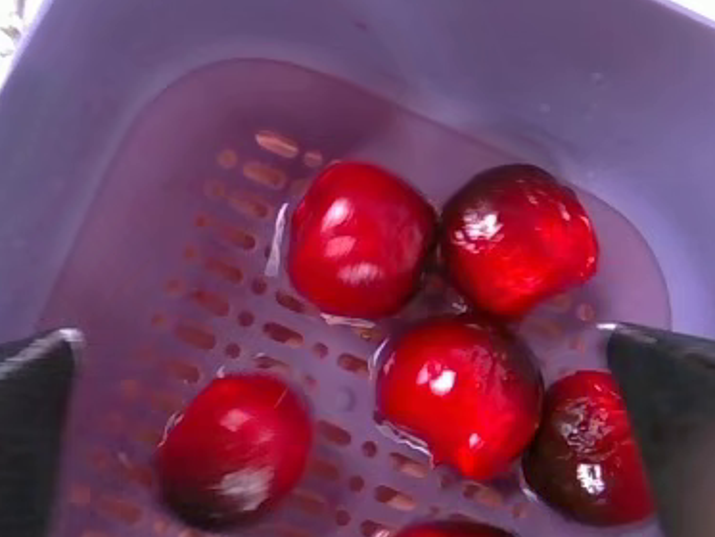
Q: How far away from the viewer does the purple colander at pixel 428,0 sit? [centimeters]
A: approx. 13.6 centimeters
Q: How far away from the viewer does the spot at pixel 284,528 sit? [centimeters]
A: approx. 15.8 centimeters
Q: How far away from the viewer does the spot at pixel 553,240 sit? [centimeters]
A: approx. 14.9 centimeters
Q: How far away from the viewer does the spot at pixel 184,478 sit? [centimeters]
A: approx. 14.6 centimeters
